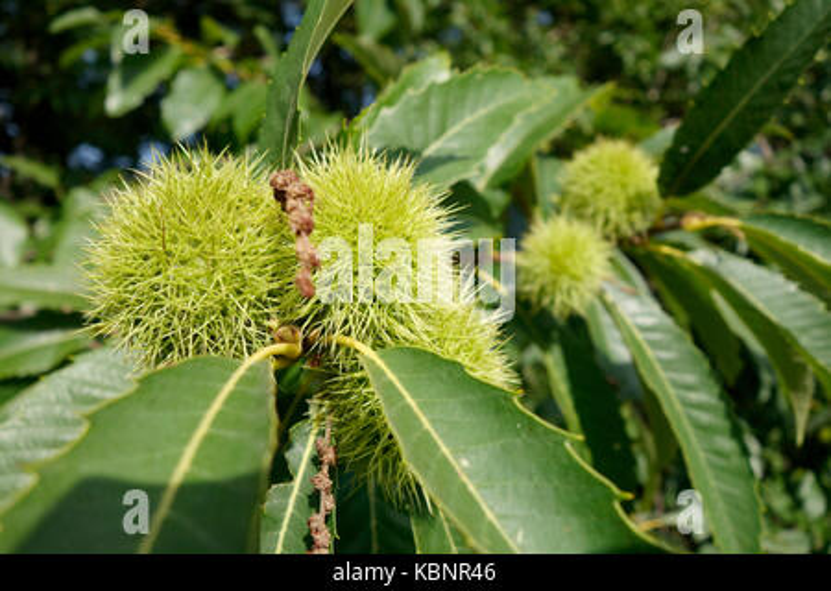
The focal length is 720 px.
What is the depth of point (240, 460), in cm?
15.4
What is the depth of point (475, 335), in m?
0.218
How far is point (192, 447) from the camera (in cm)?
15.5
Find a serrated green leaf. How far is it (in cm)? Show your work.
Location: (493, 462)
Opposite edges: (361, 351), (634, 551)
Span in pixels = sqrt((634 - 361)^2 + (551 - 351)^2) = 338 px
True span: about 8.0 cm
Distance from the camera = focal length * true span / span in pixels = 720 * 8.0 / 338 = 17.0 cm
